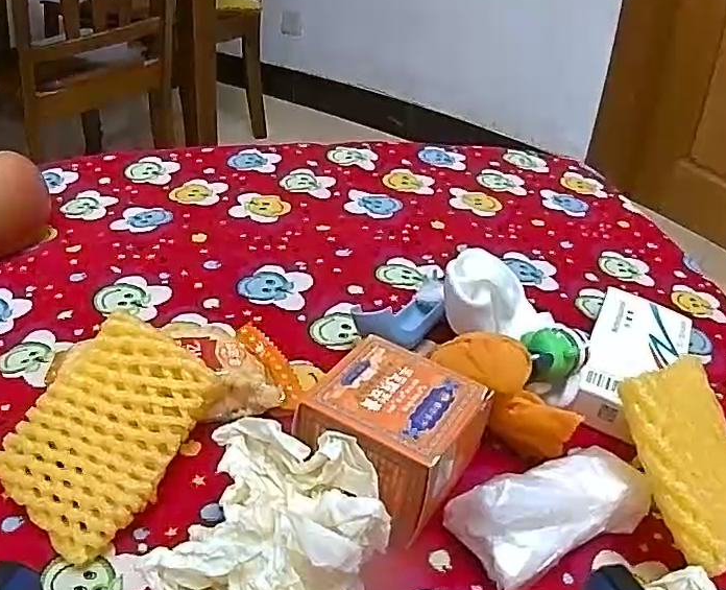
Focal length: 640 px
[INFO] 3D distance between the white wad seen at (486, 293) and the white carton seen at (632, 346): 81mm
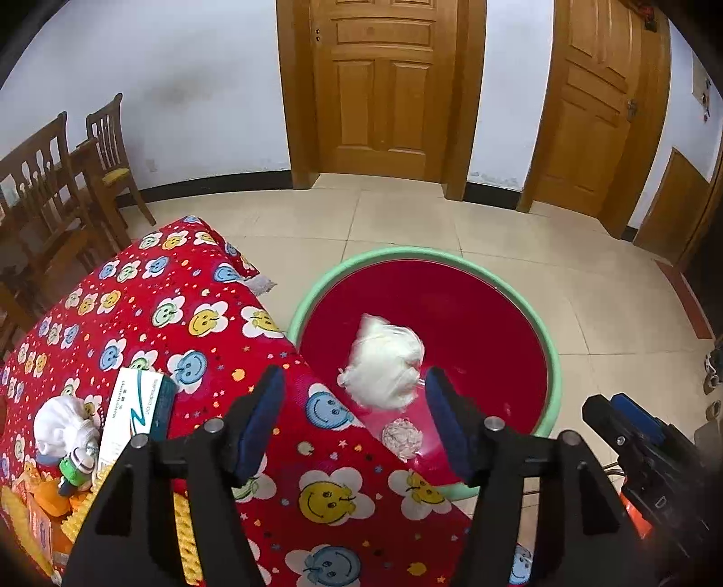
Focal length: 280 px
[INFO] 3D distance between the point at (333, 421) and the white-and-green box seen at (133, 412): 134mm
